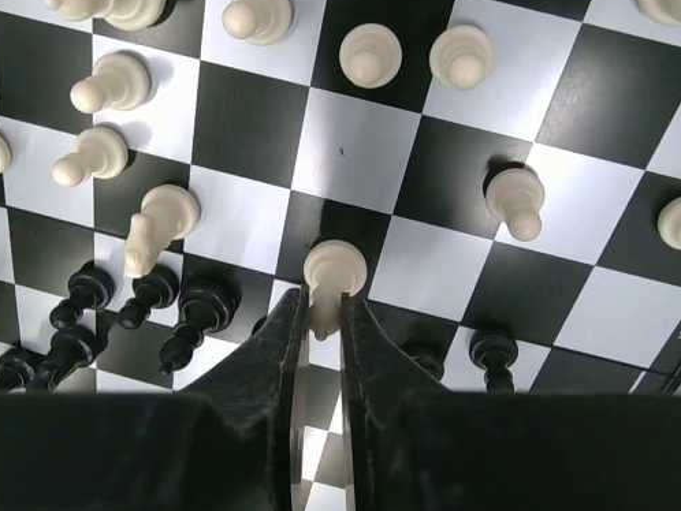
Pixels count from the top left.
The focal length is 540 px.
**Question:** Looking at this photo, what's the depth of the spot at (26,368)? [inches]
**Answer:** 8.1 in

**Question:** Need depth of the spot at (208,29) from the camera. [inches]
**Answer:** 5.5 in

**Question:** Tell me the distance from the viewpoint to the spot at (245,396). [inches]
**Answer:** 3.0 in

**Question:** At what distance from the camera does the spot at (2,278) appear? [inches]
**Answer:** 7.6 in

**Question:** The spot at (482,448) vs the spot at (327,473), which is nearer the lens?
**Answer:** the spot at (482,448)

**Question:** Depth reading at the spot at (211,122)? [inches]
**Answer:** 6.0 in

